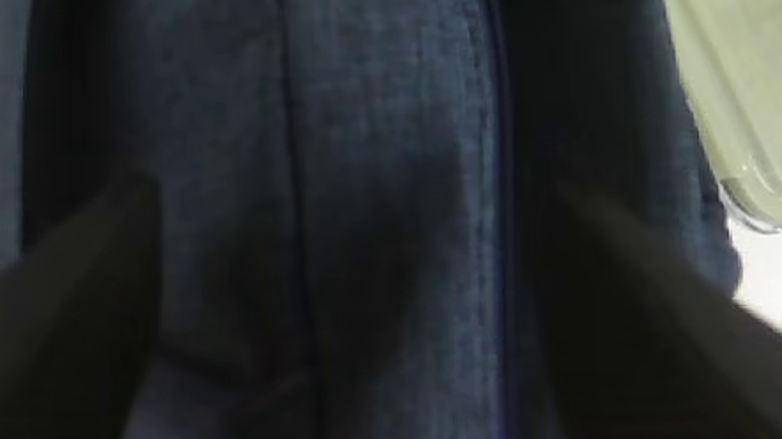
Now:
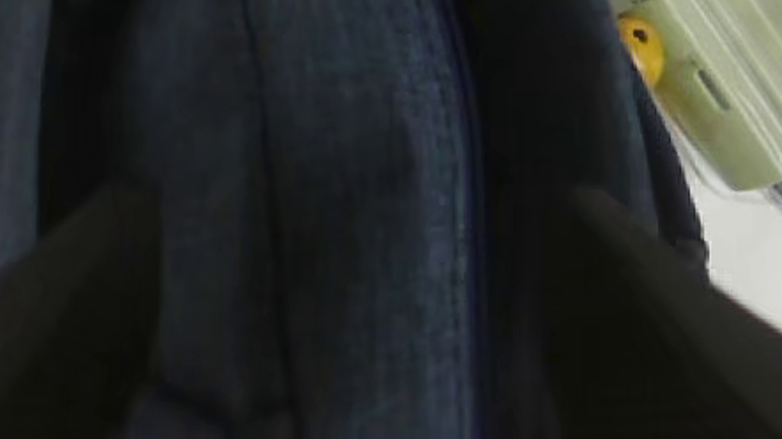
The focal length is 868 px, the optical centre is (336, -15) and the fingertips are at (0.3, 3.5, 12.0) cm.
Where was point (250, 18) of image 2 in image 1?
out of view
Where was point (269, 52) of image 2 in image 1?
out of view
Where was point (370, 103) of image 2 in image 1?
[398, 34]
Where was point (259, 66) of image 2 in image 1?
out of view
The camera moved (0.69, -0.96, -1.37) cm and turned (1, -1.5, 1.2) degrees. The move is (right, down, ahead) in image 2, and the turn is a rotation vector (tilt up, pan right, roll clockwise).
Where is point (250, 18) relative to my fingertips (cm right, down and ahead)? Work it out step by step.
Same point in image 1: out of view, so can't triangulate
Estimated depth ≈ 13.4 cm
Right of the camera = (x - centre x) · depth / focal length = (250 - 336) · 13.4 / 868 = -1.3 cm
Down from the camera = (y - centre y) · depth / focal length = (18 - (-15)) · 13.4 / 868 = 0.5 cm
Offset = (right, down, depth) - fingertips = (-1.3, 0.5, 13.4) - (0.3, 3.5, 12.0) = (-1.6, -3.0, 1.4) cm
Between the fingers? no
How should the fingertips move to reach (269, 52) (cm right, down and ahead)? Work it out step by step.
Same point in image 1: out of view, so can't triangulate
Estimated depth ≈ 13.1 cm
Right of the camera = (x - centre x) · depth / focal length = (269 - 336) · 13.1 / 868 = -1.0 cm
Down from the camera = (y - centre y) · depth / focal length = (52 - (-15)) · 13.1 / 868 = 1.0 cm
Offset = (right, down, depth) - fingertips = (-1.0, 1.0, 13.1) - (0.3, 3.5, 12.0) = (-1.3, -2.5, 1.1) cm
Between the fingers? no
